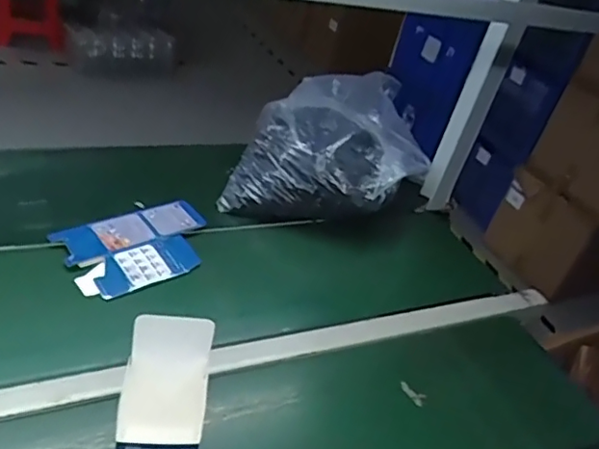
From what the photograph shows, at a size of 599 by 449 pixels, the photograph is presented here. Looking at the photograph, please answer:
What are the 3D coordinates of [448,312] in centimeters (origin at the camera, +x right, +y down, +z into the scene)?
(24.9, 14.7, 95.6)

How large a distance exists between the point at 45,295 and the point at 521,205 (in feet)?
6.662

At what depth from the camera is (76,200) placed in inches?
37.21

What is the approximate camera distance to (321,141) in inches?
40.46

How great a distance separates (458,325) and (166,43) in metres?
2.068

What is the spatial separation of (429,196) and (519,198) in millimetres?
1306

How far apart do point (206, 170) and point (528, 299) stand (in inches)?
25.64

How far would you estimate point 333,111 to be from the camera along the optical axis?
114.1 cm

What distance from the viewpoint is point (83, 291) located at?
79.2 centimetres

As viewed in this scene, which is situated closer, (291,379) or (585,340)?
(291,379)

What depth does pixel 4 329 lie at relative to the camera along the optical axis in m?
0.729

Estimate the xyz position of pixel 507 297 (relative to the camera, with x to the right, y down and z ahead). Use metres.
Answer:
(0.370, 0.129, 1.014)

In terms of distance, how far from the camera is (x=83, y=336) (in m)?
0.751

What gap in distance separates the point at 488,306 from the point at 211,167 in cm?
58.0

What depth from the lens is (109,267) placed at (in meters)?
0.829

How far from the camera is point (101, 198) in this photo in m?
0.956

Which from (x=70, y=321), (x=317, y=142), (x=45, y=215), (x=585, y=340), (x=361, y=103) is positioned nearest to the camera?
(x=70, y=321)

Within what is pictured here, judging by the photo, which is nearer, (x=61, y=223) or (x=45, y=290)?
(x=45, y=290)

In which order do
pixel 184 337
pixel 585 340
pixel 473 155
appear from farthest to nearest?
pixel 473 155, pixel 585 340, pixel 184 337

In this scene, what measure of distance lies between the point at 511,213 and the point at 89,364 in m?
2.066

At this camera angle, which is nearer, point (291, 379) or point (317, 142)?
point (291, 379)

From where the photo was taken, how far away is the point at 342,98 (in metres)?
1.156

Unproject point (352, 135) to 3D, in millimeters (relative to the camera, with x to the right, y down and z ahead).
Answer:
(97, -161, 1032)
